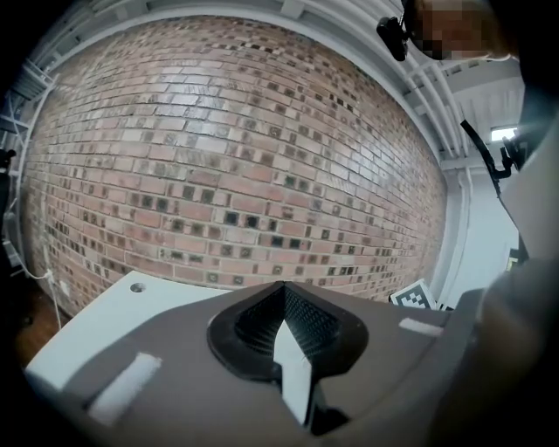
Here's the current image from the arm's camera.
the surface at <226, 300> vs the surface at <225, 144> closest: the surface at <226, 300>
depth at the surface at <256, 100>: 42 centimeters
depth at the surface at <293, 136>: 49 centimeters
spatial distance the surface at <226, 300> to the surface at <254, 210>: 42 centimeters
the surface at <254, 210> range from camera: 48 centimeters
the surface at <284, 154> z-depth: 49 centimeters
